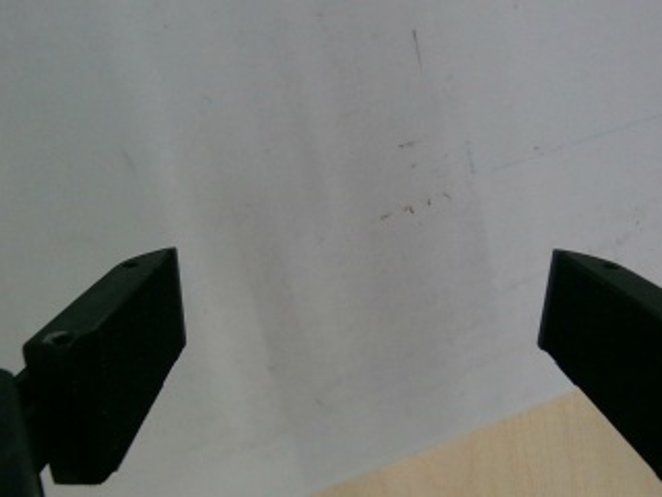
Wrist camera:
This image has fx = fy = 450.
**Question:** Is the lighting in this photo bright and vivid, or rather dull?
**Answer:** Rather dull

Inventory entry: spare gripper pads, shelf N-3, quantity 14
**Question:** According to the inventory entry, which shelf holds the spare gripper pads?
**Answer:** Shelf N-3

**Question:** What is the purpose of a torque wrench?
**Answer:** It tightens a bolt or nut to a specific torque.

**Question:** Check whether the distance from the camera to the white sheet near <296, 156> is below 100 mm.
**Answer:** no

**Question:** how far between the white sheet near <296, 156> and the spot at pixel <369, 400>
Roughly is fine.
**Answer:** Estimated: 117 mm.

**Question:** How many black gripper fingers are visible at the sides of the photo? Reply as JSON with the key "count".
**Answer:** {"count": 2}

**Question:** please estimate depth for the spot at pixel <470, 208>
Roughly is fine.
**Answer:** Looks like 206 mm.

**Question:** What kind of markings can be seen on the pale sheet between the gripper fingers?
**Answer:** It has small dark specks, faint smudges and a few thin lines.

